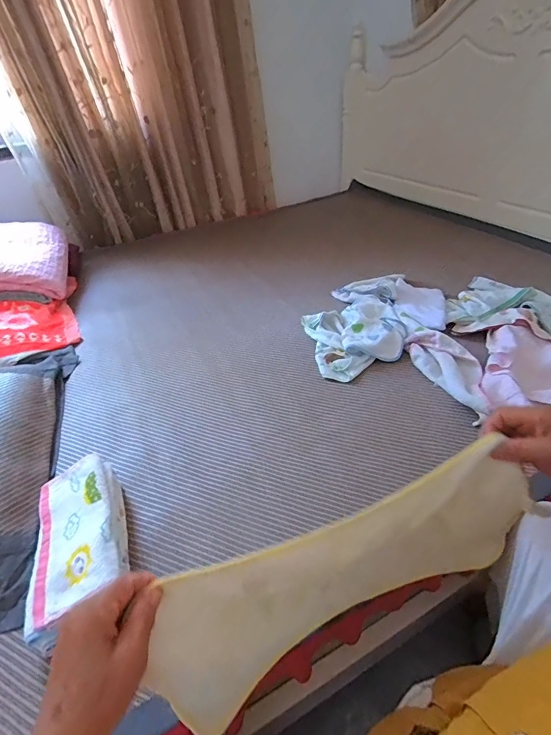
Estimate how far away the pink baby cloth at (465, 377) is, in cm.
84.1
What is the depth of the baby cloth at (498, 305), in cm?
101.4
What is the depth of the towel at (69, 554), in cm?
58.9
